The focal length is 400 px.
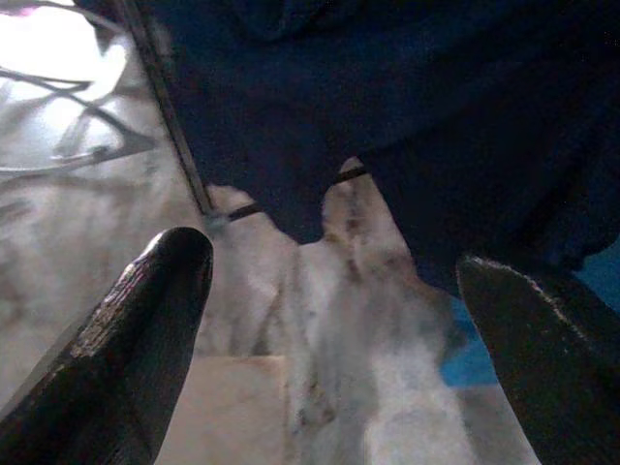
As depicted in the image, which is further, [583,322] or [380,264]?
[380,264]

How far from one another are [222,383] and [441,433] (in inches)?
15.20

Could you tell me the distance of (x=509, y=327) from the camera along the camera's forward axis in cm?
8.0

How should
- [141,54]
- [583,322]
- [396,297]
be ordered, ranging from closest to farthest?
1. [583,322]
2. [141,54]
3. [396,297]

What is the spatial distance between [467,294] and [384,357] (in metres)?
0.671

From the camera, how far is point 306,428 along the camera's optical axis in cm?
66.0

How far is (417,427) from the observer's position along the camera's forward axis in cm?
65.5

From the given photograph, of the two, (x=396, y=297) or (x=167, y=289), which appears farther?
(x=396, y=297)

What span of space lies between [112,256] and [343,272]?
1.679ft

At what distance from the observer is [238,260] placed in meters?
0.855

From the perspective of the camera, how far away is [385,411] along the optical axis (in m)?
0.671

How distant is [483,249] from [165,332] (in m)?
0.068

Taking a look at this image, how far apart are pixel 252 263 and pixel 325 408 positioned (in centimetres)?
32.8

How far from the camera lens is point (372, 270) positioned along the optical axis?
832 mm

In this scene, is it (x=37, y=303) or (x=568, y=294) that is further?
(x=37, y=303)

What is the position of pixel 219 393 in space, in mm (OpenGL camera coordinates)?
(-172, -290, -698)

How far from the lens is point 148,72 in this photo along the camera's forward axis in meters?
0.645

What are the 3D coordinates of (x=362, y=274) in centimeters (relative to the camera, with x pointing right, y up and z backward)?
(9.8, -9.1, -82.8)

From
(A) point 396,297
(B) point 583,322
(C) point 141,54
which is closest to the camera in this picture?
(B) point 583,322

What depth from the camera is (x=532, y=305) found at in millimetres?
72

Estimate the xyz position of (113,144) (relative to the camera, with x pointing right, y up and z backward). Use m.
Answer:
(-0.534, 0.228, -1.032)

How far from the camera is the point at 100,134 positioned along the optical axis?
1.103 m

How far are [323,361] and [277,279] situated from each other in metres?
0.196
